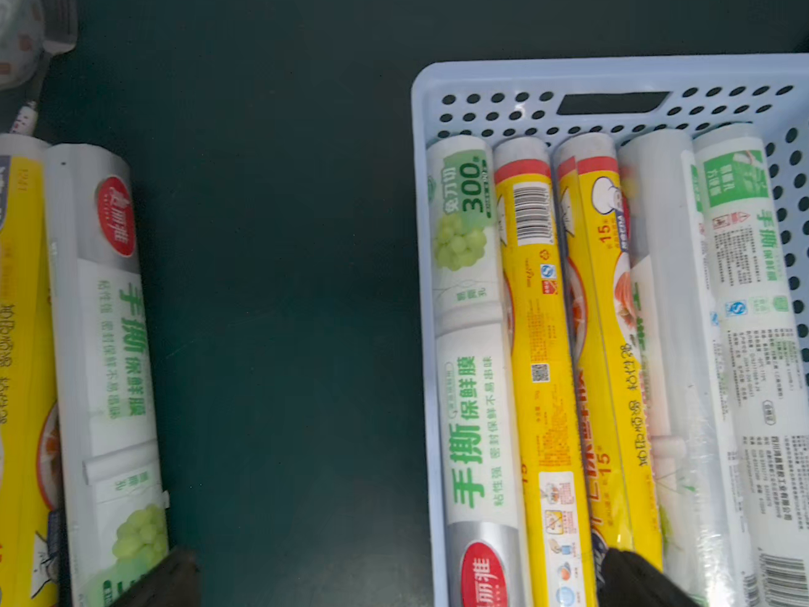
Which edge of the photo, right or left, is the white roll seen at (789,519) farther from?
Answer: Left.
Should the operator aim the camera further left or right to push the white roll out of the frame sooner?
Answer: Left.
